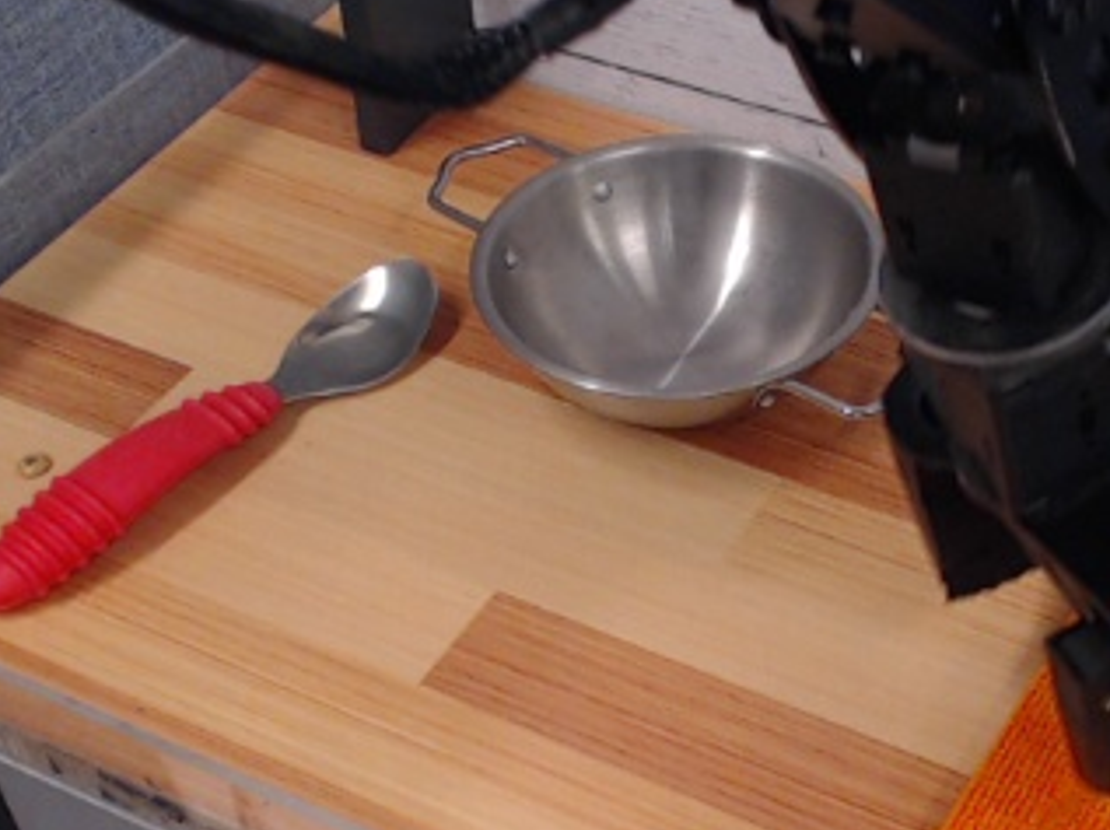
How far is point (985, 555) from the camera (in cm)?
42.6
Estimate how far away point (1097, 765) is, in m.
0.38
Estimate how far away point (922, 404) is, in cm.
39.8
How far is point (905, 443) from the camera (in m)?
0.40
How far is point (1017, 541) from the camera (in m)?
0.43
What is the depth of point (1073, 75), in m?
0.28
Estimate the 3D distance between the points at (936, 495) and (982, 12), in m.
0.15
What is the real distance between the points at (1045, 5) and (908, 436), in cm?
13.7
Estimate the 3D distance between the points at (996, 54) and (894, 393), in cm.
13.2
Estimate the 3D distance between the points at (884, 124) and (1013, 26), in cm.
3.5
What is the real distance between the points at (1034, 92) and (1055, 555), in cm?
8.2
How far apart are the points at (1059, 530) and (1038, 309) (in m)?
0.05
